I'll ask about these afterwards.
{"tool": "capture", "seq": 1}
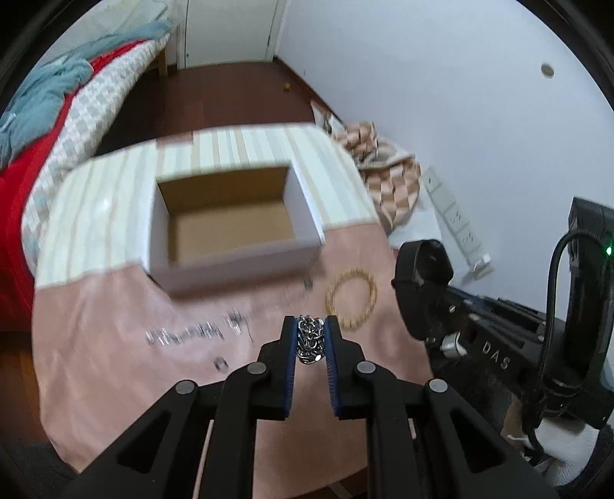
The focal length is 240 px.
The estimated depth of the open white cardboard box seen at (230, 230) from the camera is 0.29m.
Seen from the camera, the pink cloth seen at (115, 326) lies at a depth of 0.20m.
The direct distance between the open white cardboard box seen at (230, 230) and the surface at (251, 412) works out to 0.26m.
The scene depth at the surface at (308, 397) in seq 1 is 0.23m.
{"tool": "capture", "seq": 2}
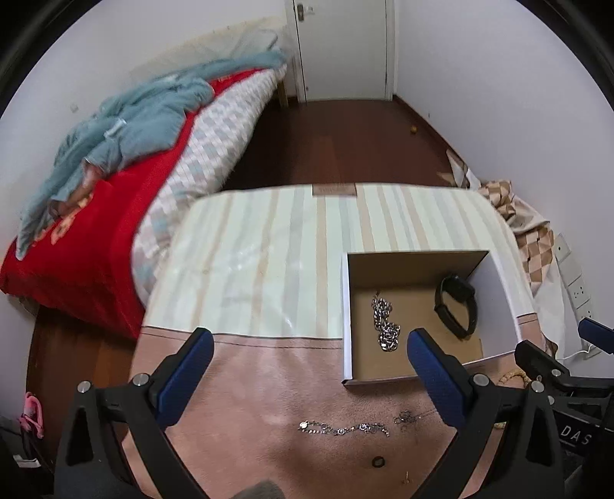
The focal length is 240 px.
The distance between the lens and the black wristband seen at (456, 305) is 0.25m.
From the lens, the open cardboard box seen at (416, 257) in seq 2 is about 0.23m away.
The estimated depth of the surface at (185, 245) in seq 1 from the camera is 0.27m.
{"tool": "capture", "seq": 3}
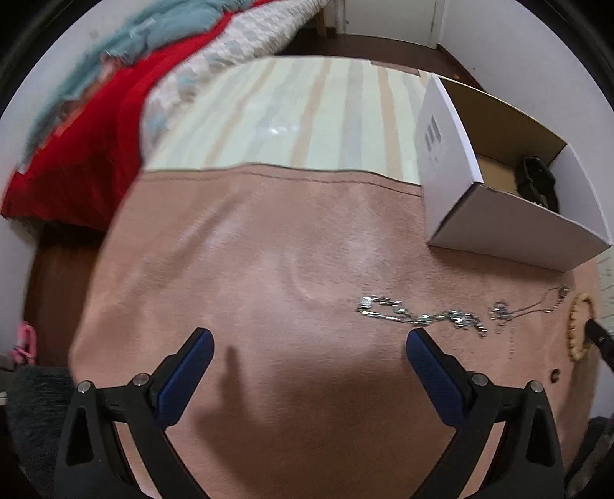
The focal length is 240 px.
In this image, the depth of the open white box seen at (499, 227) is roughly 0.10m.
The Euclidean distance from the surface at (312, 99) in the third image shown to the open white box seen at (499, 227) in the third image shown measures 0.22m.
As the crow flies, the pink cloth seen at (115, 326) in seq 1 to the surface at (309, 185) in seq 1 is 0.34m.
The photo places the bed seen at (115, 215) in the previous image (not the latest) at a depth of 0.33m.
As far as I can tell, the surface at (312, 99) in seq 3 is 0.21m from the camera.
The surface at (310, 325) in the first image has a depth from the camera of 0.13m.
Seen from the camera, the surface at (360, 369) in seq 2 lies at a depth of 0.23m.
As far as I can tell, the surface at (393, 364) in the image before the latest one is 0.22m from the camera.
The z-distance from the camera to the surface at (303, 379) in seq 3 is 0.12m.
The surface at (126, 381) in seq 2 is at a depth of 0.61m.
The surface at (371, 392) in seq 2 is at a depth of 0.21m.
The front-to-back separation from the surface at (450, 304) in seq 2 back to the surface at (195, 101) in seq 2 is 0.36m.
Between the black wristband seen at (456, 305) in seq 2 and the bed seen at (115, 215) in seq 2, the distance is 0.58m.
